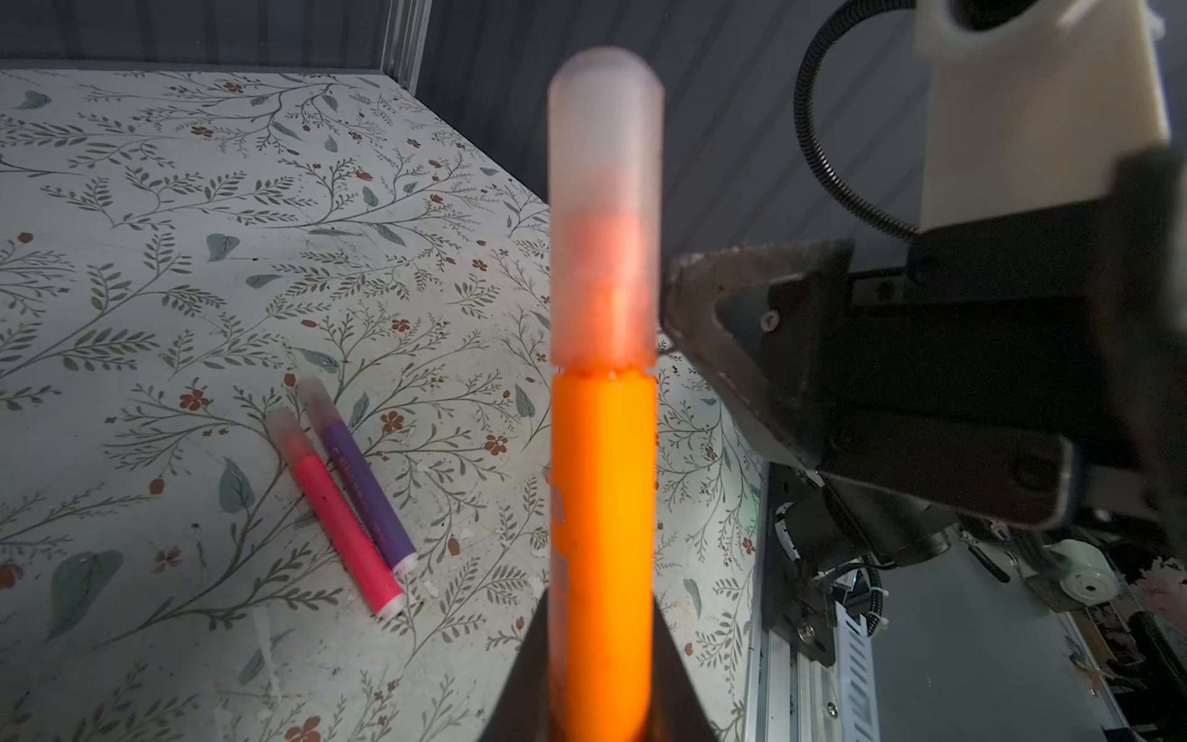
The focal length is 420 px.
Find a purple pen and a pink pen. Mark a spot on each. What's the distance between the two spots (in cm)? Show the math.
Purple pen: at (368, 498), depth: about 24.7 cm
Pink pen: at (368, 570), depth: about 22.5 cm
Gap across the image: about 3.2 cm
Depth gap = 24.7 - 22.5 = 2.2 cm
Total distance = sqrt(gap across the image^2 + depth gap^2) = sqrt(3.2^2 + 2.2^2) = 3.9 cm
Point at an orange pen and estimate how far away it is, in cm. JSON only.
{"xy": [599, 673], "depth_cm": 5.3}
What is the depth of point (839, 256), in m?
0.128
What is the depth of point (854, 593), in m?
0.425
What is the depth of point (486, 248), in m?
0.473
